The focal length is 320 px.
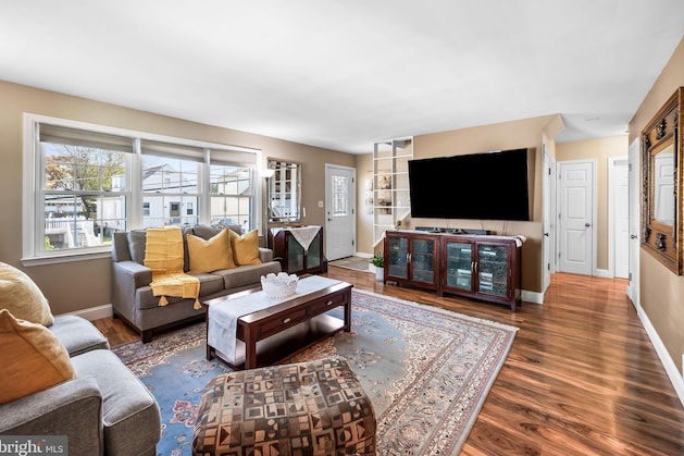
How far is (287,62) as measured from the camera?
2518 mm

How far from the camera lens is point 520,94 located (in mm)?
3179

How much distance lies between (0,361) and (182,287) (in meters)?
1.98

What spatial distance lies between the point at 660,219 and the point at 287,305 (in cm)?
295

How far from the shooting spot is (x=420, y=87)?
305cm

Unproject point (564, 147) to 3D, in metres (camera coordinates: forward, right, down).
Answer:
(5.48, 3.84, -1.38)

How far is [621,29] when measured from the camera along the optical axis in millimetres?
2044

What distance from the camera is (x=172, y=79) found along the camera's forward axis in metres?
2.84

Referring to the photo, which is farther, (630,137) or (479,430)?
(630,137)

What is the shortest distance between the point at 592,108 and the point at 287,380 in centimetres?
427

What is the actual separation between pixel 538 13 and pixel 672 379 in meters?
2.58

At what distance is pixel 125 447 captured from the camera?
116cm

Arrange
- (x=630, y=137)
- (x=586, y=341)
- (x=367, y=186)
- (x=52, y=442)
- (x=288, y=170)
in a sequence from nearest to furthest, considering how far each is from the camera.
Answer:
(x=52, y=442), (x=586, y=341), (x=630, y=137), (x=288, y=170), (x=367, y=186)

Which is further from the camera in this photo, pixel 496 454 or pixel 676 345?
pixel 676 345

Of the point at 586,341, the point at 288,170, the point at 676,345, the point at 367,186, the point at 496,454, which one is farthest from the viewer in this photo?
the point at 367,186

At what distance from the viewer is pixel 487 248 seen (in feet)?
12.7

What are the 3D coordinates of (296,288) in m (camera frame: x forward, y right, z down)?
(2.79, -0.41, 0.54)

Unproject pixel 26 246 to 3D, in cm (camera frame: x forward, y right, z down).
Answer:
(297, -298, 18)

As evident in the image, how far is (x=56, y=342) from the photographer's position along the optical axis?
1.21 m

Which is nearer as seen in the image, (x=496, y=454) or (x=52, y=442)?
(x=52, y=442)

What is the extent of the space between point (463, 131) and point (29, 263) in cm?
524

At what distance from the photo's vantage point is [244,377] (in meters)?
1.48

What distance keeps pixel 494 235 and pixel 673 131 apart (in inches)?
87.3
